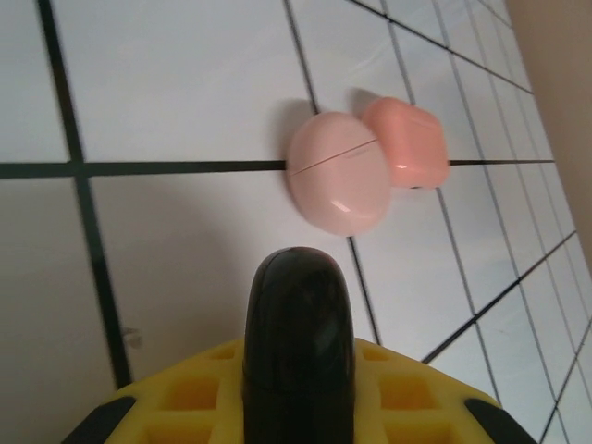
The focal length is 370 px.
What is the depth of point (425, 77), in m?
0.26
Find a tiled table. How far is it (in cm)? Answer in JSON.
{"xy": [185, 83], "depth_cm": 12.0}
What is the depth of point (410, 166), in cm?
17.3
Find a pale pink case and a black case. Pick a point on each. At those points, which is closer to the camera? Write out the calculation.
Pale pink case: pixel (339, 173), depth ≈ 13.2 cm
Black case: pixel (298, 305), depth ≈ 6.4 cm
Comparison: 6.4 < 13.2
Closer: black case
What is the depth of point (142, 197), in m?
0.10
